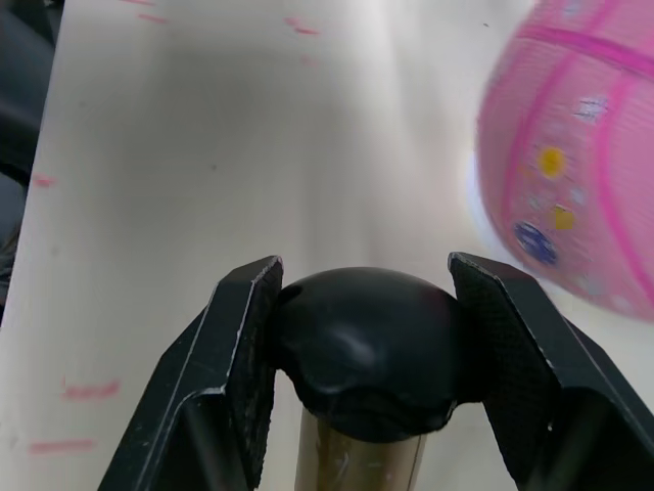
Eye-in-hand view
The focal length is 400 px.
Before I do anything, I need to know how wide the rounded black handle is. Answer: ~3.5 cm
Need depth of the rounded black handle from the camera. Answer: ~6.8 cm
